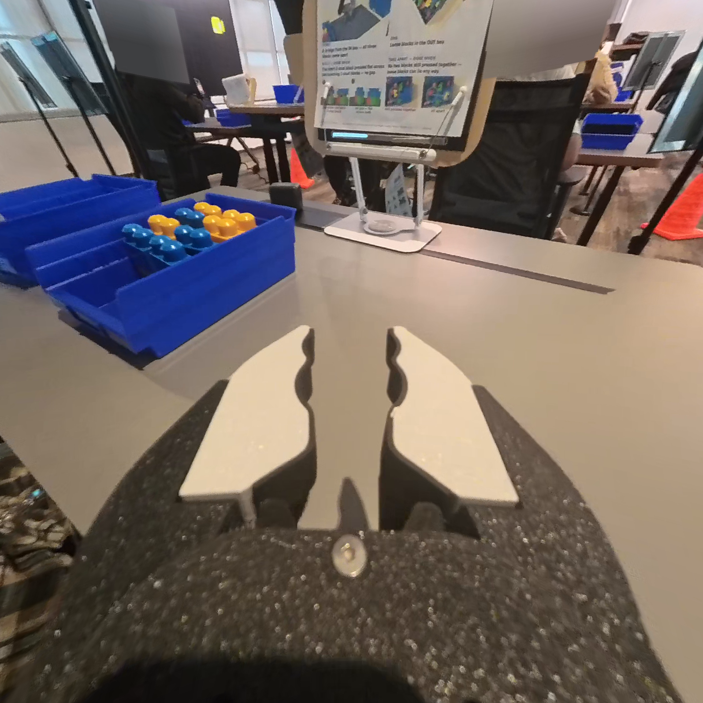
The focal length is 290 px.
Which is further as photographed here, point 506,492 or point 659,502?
point 659,502

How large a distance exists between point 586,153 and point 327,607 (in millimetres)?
1793

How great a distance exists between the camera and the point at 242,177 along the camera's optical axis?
167.33 inches

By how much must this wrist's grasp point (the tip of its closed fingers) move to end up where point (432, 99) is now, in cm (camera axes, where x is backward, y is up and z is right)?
(-30.4, 37.4, 12.3)

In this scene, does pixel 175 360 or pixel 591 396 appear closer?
pixel 591 396

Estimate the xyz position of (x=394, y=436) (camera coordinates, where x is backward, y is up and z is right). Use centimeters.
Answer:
(-7.5, -2.2, 1.1)

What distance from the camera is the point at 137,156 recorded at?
4.023ft

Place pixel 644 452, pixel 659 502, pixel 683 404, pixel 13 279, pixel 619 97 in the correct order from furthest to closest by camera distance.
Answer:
pixel 619 97 > pixel 13 279 > pixel 683 404 > pixel 644 452 > pixel 659 502

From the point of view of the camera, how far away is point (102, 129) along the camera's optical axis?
159.51 inches

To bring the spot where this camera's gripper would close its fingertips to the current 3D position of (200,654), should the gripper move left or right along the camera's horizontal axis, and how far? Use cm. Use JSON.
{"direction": "left", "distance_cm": 2.0}

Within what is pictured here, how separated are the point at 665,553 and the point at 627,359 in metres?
0.22

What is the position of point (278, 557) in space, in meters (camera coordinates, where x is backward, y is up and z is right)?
(-0.049, -0.034, -0.012)

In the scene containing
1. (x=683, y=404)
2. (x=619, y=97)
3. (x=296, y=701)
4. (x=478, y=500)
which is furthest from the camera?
(x=619, y=97)

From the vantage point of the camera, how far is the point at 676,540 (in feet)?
0.69

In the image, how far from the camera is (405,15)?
1.388 ft

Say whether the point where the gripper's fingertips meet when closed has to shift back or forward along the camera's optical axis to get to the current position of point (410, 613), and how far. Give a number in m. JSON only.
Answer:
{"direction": "back", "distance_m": 0.101}

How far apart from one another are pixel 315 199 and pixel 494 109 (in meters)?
2.77

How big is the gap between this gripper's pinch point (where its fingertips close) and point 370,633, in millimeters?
113

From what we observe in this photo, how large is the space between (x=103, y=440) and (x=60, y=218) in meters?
0.46

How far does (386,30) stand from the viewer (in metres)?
0.44

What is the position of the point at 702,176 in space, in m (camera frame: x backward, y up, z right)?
(-2.144, 1.274, 2.552)

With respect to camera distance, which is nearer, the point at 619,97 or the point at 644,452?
the point at 644,452

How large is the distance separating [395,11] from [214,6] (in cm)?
513.7

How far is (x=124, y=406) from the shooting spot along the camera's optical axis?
311 mm

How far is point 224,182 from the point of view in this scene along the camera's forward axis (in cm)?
254.3

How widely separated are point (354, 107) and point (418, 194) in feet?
0.60

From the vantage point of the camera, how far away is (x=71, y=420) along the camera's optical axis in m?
0.30
